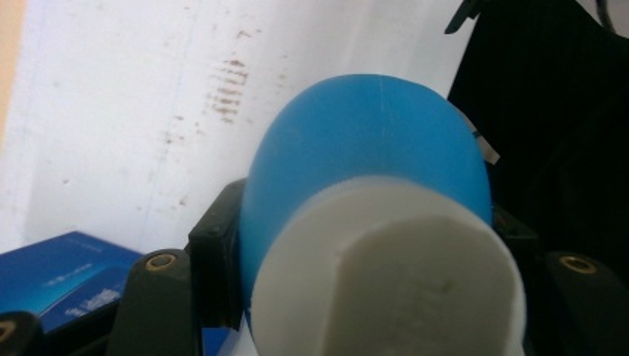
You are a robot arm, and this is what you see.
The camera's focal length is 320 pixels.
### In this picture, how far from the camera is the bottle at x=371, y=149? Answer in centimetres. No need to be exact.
7 cm

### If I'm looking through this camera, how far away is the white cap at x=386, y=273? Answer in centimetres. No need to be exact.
5 cm

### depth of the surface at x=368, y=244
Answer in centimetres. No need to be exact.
5 cm

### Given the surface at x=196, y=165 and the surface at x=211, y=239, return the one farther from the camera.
The surface at x=196, y=165

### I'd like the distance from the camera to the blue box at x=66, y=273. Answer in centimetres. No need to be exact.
33 cm

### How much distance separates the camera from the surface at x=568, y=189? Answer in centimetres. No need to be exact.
38 cm

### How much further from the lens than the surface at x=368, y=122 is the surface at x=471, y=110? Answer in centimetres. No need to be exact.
41 cm

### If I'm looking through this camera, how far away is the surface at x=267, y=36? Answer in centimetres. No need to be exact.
36 cm

